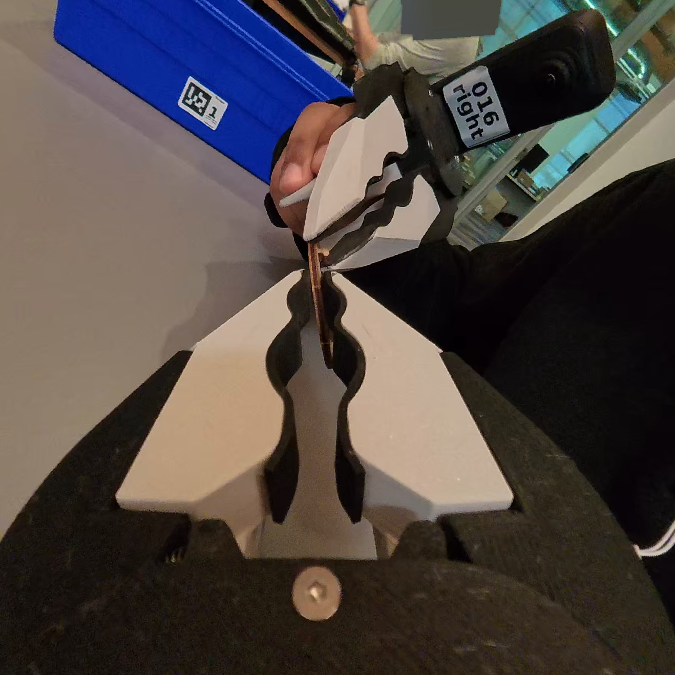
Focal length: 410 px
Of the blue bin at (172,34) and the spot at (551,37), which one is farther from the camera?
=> the blue bin at (172,34)
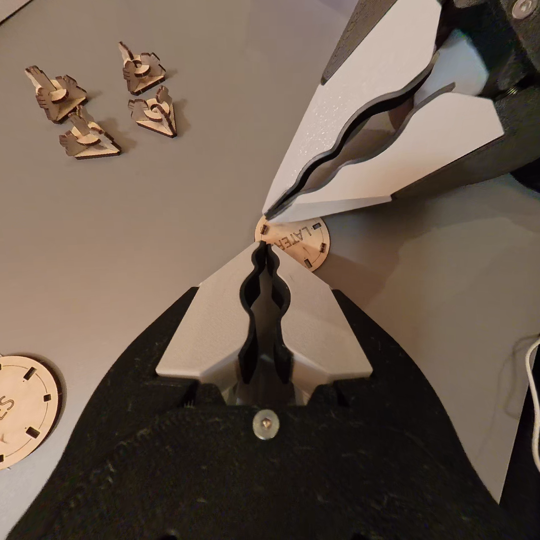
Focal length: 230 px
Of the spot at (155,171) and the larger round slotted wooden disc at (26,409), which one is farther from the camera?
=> the spot at (155,171)
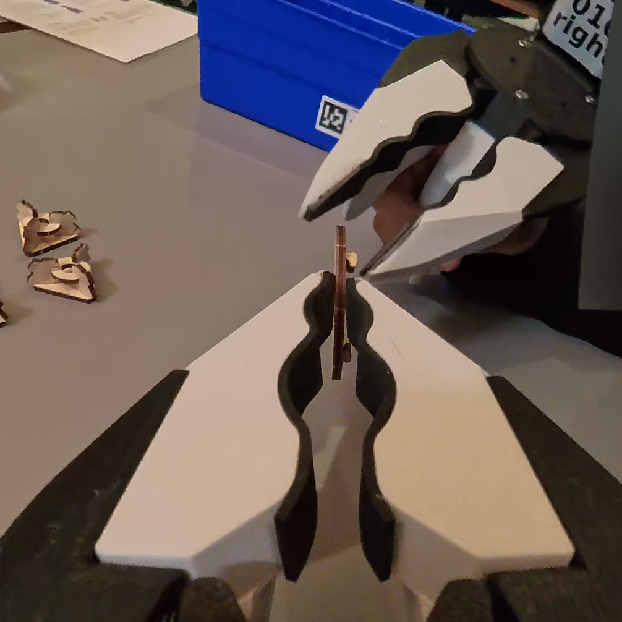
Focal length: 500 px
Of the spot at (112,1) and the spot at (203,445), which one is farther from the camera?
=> the spot at (112,1)
